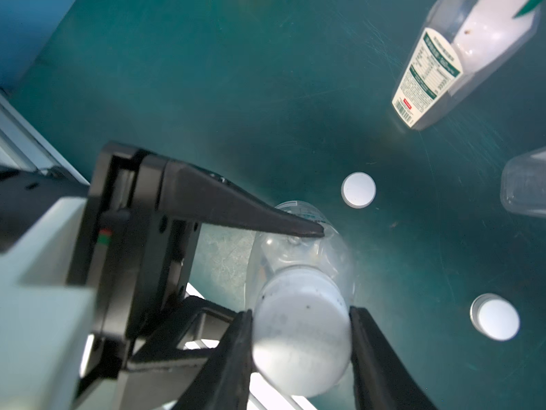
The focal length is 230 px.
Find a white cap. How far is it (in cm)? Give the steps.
Pixel: (301, 323)
Opposite edges: (252, 331), (350, 331)
Size in the image = 350 − 252 = 98 px
Actual size ≈ 3.6 cm
Distance from the camera = focal length × actual size ÷ size in the image = 230 × 3.6 ÷ 98 = 8.4 cm
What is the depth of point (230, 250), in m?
0.302
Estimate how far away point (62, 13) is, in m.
0.392
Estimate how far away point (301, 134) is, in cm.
30.6
